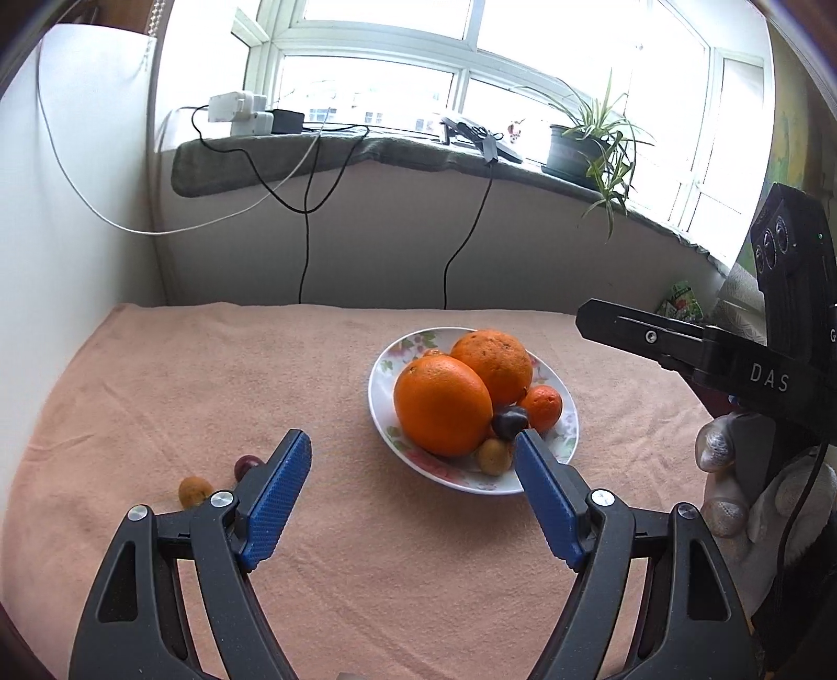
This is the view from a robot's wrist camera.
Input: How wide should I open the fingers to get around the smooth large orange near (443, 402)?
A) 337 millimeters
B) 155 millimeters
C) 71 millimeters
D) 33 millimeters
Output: C) 71 millimeters
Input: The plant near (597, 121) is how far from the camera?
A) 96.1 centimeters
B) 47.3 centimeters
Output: B) 47.3 centimeters
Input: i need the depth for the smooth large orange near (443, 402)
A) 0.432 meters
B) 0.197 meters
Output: B) 0.197 meters
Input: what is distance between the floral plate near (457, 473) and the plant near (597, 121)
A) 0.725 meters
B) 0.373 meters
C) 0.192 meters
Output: A) 0.725 meters
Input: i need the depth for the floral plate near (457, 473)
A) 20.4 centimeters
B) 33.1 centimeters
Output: A) 20.4 centimeters
